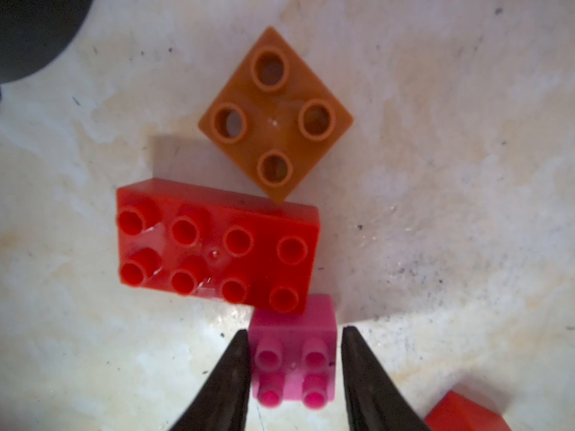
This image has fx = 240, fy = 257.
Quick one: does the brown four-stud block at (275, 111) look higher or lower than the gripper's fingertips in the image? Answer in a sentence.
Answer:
The brown four-stud block at (275, 111) is higher in the image.
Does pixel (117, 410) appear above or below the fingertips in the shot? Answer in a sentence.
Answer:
Pixel (117, 410) appears below the fingertips in the shot.
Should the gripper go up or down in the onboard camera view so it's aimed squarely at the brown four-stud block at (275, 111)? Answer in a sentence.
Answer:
In the camera picture, the jaws need to travel toward the brown four-stud block at (275, 111) by going up.
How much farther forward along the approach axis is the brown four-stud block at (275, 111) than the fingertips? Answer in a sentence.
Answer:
Along the tool axis, the brown four-stud block at (275, 111) sits beyond the tool tip by 0.7 cm.
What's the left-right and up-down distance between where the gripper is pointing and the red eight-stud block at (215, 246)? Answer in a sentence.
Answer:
To face the red eight-stud block at (215, 246) head-on, the hand should translate 2.5 cm left and 4.4 cm up.
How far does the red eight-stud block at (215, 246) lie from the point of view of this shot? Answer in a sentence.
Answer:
By my estimate, the red eight-stud block at (215, 246) is 7.7 cm from the camera.
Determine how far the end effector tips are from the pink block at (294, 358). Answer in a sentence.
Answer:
From the fingertips, the distance to the pink block at (294, 358) comes to 1.1 cm.
